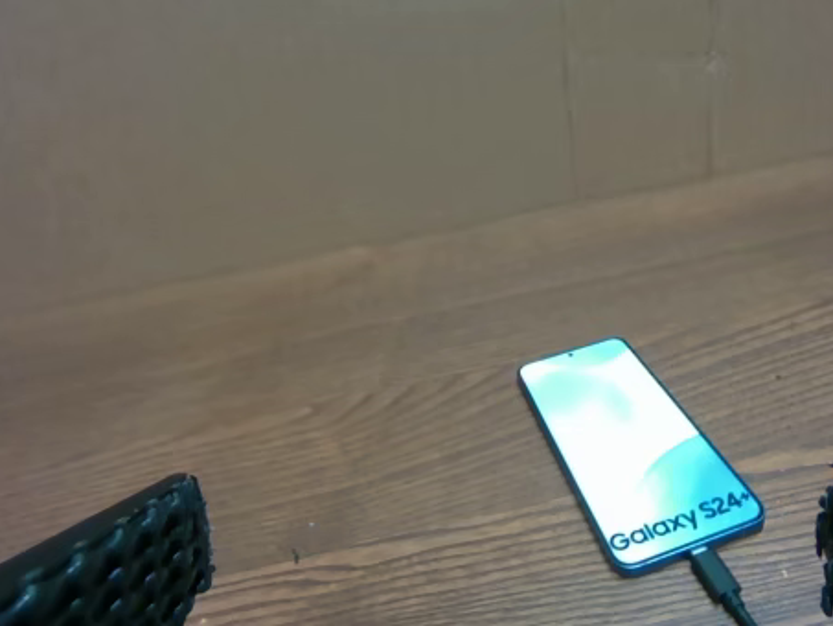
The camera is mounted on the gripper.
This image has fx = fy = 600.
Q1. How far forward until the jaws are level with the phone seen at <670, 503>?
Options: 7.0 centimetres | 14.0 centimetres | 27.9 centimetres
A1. 14.0 centimetres

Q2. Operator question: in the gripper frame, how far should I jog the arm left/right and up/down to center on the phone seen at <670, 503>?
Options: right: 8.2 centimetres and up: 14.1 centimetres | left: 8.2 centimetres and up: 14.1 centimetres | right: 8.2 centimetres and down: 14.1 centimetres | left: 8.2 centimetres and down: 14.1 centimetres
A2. right: 8.2 centimetres and down: 14.1 centimetres

